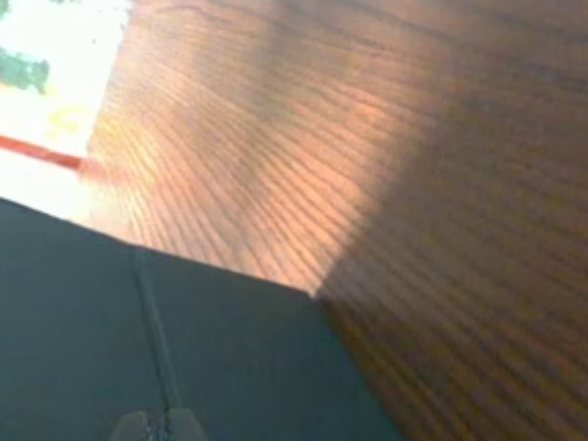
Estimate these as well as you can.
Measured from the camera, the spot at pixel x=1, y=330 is 0.162m away.
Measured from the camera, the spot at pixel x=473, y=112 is 0.229m away.
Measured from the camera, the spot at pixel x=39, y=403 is 0.145m away.
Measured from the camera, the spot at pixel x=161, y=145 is 0.551m away.
